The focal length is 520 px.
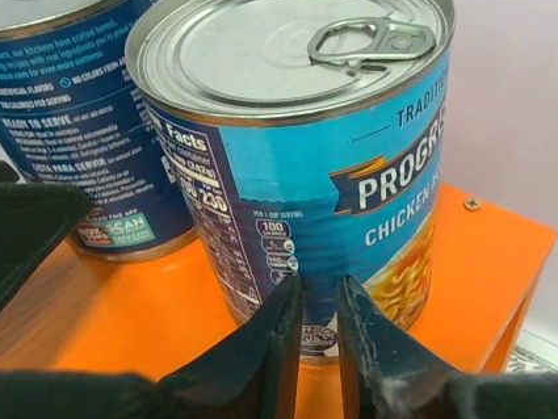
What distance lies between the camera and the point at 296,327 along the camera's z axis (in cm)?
11.4

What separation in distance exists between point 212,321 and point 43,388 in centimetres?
17.6

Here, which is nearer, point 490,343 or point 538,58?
point 490,343

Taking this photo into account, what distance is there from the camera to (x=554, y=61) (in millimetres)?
330

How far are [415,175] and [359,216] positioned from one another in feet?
0.060

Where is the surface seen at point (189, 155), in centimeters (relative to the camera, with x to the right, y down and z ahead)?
(-2.1, -1.3, 12.2)

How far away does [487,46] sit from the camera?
355mm

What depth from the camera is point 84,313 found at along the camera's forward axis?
0.724 feet

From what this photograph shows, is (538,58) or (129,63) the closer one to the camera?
(129,63)

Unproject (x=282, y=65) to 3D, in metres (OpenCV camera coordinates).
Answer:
(0.001, -0.033, 0.120)

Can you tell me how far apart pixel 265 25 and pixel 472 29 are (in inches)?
10.78

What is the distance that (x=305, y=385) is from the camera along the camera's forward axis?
0.181m

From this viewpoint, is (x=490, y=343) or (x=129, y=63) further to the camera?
(x=490, y=343)

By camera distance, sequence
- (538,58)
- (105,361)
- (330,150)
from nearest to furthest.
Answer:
(330,150), (105,361), (538,58)

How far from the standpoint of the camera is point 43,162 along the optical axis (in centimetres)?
19.3

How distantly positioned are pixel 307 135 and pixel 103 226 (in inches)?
5.43

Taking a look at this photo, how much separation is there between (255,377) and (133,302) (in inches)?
6.12

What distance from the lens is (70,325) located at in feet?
0.714

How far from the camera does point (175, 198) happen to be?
0.222 m

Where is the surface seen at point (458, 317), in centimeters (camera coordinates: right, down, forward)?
(6.8, 4.1, 18.9)

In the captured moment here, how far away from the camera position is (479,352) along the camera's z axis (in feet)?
0.587

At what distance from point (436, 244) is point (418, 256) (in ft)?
0.203

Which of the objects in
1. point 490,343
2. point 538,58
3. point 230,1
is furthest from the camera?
point 538,58
